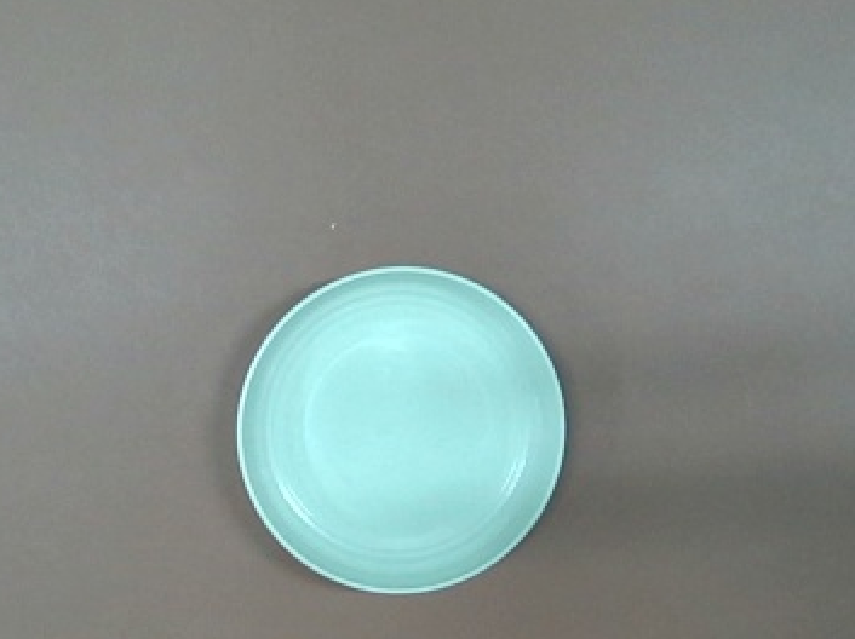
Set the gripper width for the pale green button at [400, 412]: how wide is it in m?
0.180 m

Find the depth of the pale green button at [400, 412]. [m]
0.534 m

